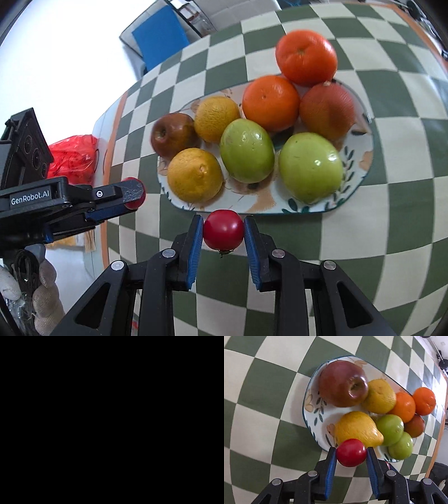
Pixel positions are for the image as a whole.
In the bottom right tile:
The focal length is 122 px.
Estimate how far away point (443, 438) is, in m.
1.654
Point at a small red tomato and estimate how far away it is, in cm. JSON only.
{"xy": [351, 455], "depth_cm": 11.1}
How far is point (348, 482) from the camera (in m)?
0.218
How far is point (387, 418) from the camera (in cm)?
19.0
